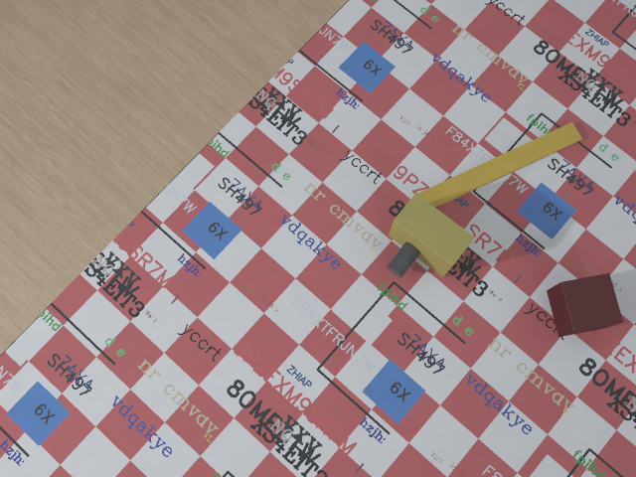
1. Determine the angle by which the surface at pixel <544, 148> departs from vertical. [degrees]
89°
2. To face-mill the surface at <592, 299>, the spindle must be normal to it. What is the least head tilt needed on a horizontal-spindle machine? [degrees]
90°
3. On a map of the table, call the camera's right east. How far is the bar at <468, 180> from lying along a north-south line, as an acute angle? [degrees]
65°
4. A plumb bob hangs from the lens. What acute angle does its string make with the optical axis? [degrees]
14°
